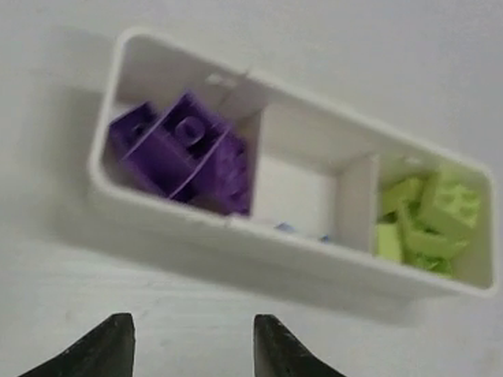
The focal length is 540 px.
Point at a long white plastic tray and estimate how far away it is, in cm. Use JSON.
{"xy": [323, 157], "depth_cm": 37.5}
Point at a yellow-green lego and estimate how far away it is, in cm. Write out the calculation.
Pixel: (451, 204)
Opposite edges: (422, 194), (476, 221)
Span in the image = √((476 - 422)² + (221 - 194)²) = 60 px
Real span ≈ 3.9 cm
Depth = focal length · real span / span in the image = 540 · 3.9 / 60 = 35.1 cm
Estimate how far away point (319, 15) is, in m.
0.428
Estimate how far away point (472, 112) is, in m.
0.483
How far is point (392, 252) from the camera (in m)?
0.355
